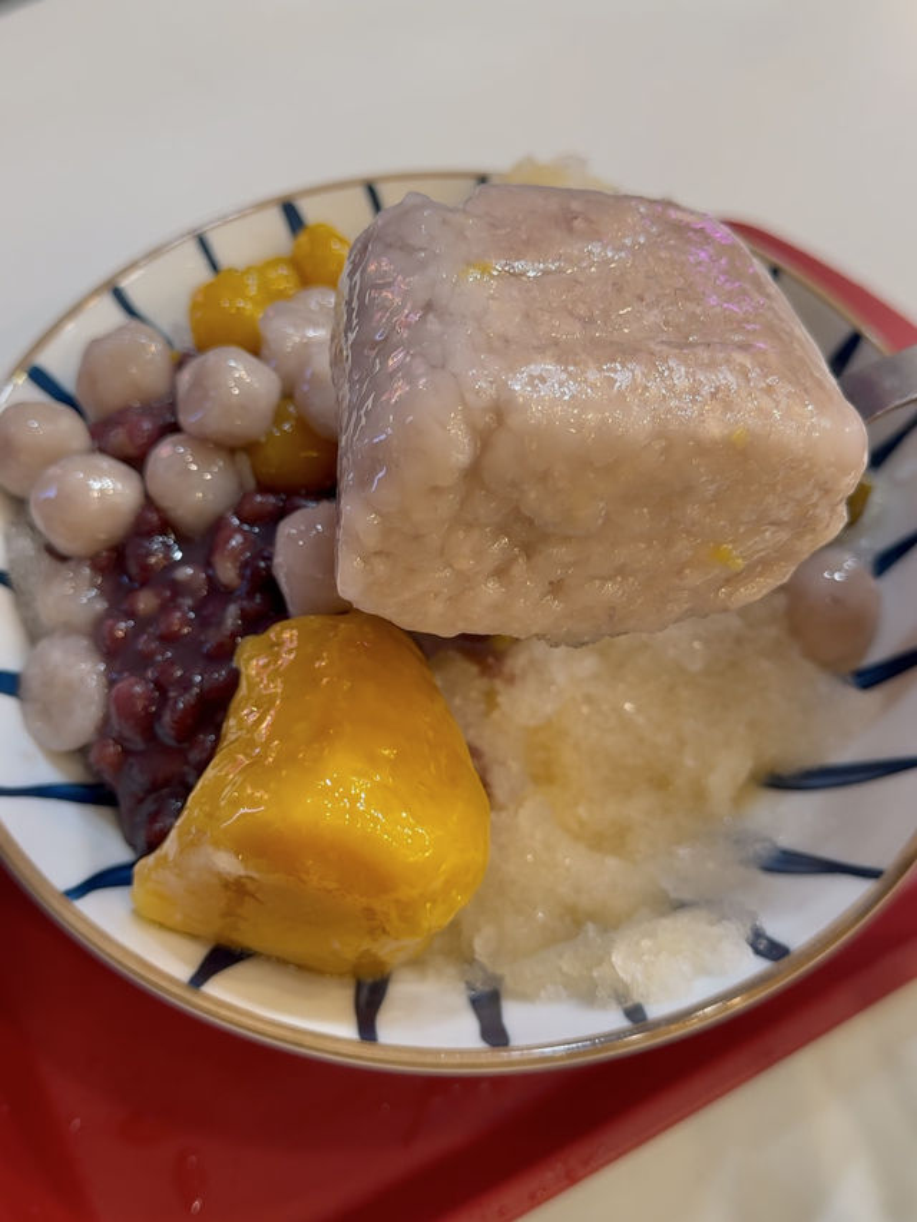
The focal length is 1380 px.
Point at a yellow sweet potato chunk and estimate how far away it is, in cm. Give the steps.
Pixel: (325, 807)
Edges: (265, 953), (400, 632)
Size in pixels = √((400 − 265)² + (953 − 632)²) = 348 px
Real size ≈ 4.1 cm
Depth = focal length × real size / size in pixels = 1380 × 4.1 / 348 = 16.3 cm
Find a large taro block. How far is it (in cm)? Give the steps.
Pixel: (575, 417)
Edges: (338, 383), (863, 460)
Size in pixels = √((863 − 338)² + (460 − 383)²) = 531 px
Real size ≈ 6.2 cm
Depth = focal length × real size / size in pixels = 1380 × 6.2 / 531 = 16.1 cm
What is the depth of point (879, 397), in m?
0.203
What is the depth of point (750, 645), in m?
0.204
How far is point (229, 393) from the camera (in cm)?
19.8
